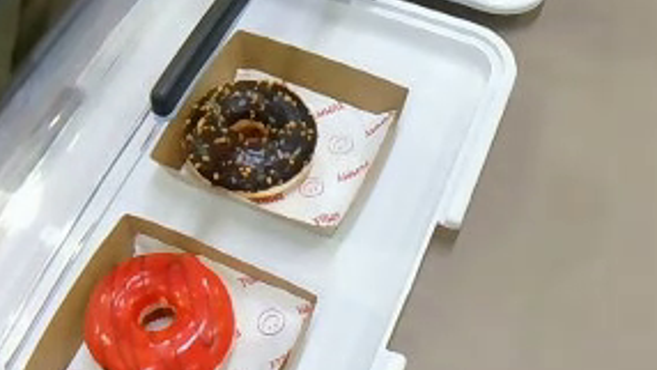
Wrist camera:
Q: How far is the chocolate donut located at (x=253, y=134) from where the picture was taken?
[A] 57 centimeters [B] 94 centimeters
A: A
Q: What width must the gripper clear to close on the chocolate donut located at (x=253, y=134)?
[A] 9 centimeters [B] 6 centimeters
A: A
Q: Roughly how far is the chocolate donut located at (x=253, y=134) from the red donut located at (x=161, y=318) in the actual scene?
[A] 15 centimeters [B] 8 centimeters
A: A
